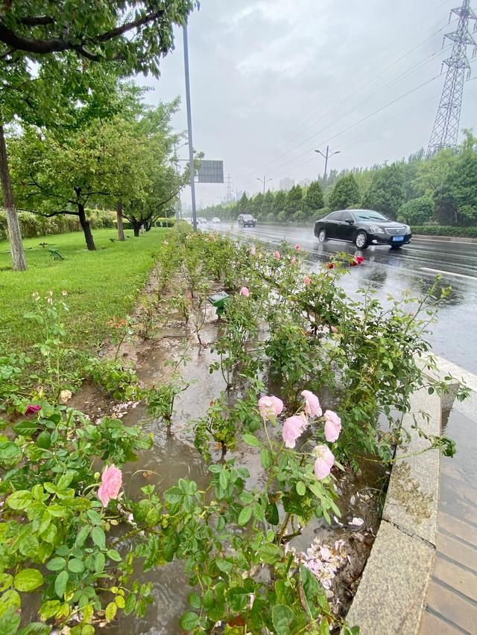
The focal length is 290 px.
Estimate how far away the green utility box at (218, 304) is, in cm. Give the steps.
Edge pixels: (211, 294), (222, 314)
Real size ≈ 23.6 cm
Apparent size = √((222 − 211)² + (314 − 294)²) = 23 px
Distance = focal length × real size / apparent size = 290 × 23.6 / 23 = 297.6 cm
